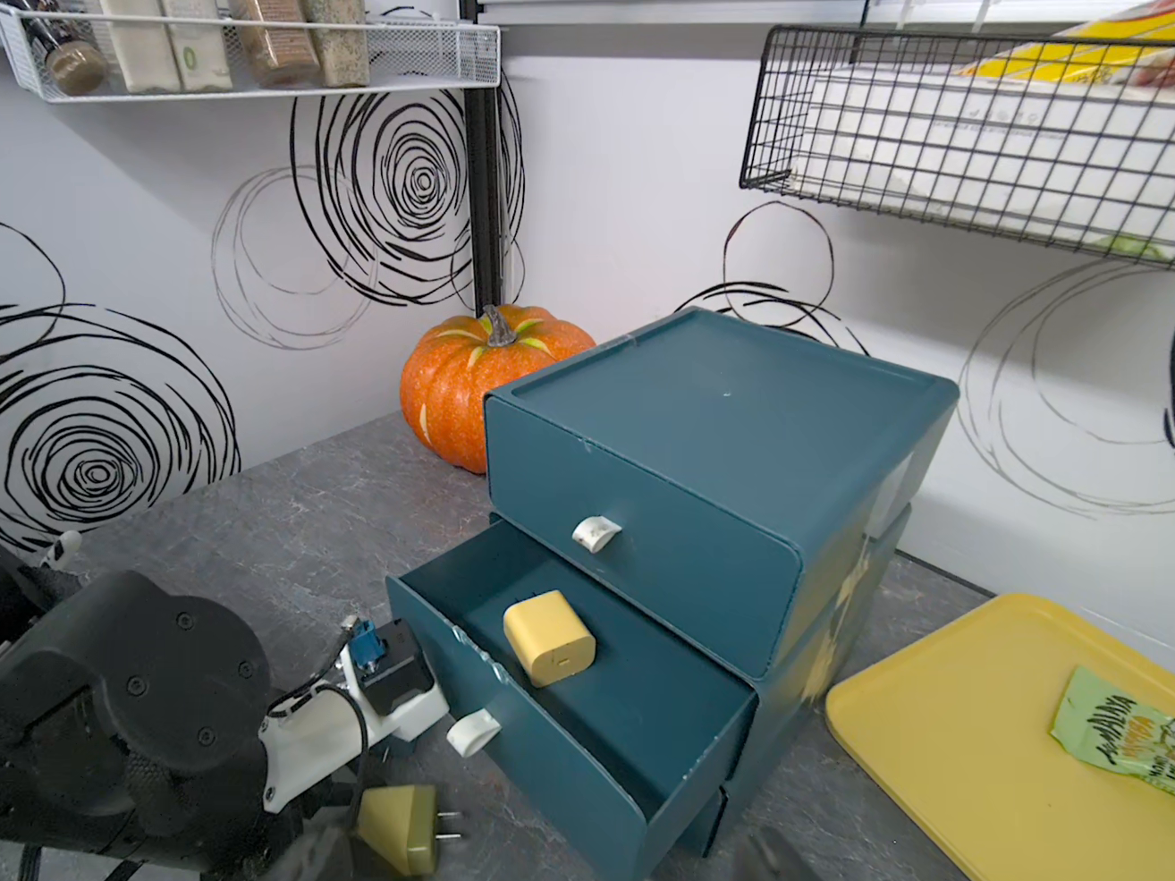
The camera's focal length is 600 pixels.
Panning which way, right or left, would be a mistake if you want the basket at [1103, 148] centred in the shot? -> Left.
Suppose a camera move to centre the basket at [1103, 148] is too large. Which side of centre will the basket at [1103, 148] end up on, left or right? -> Left.
